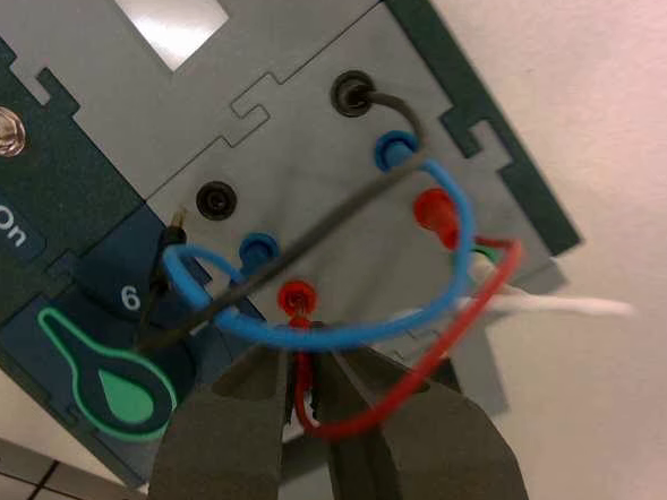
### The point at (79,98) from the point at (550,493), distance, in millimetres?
348 millimetres

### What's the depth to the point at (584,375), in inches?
11 inches

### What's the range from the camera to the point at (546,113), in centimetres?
24 centimetres

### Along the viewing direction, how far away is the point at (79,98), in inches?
6 inches

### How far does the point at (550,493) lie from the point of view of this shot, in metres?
0.32 metres

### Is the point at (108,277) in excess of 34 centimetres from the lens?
nope

